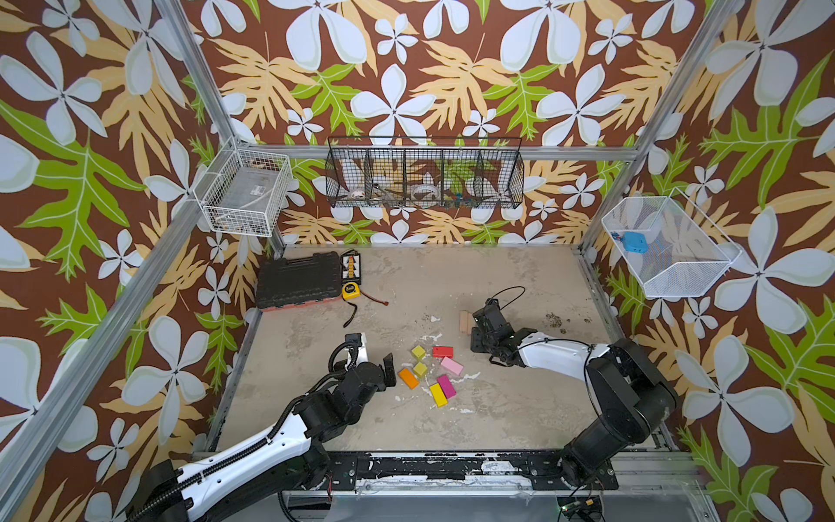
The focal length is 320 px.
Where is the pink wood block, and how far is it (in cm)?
(447, 363), 92.1 cm
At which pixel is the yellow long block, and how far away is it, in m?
(439, 395), 0.867 m
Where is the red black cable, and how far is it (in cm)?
(384, 302), 106.6 cm
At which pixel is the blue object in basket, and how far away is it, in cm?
(633, 241), 87.6 cm
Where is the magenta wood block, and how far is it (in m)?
(449, 390), 0.879 m
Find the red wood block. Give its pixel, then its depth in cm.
(436, 352), 94.5 cm
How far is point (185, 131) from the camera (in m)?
0.750
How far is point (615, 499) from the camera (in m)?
0.728
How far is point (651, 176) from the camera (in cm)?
92.1
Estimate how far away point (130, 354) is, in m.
0.602
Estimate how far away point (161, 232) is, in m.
0.676
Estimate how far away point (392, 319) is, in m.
1.032
